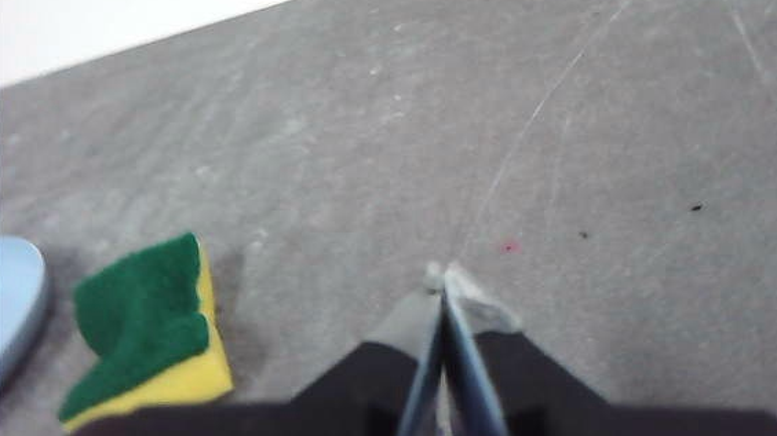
Question: How far ahead of the fingertips, along the approach axis, is the cloth at (142, 328) (mm)? Roughly is fine. Number only.
Answer: 122

Question: Relative to the gripper, where exactly is the plate at (14, 303): left/right, above/below, ahead/behind (mm)? Roughly is fine.
Answer: left 256, down 139, forward 202

Question: how far is the cloth at (142, 328) off the gripper centerline, left or right (mm)? Roughly is fine.
Answer: left 137

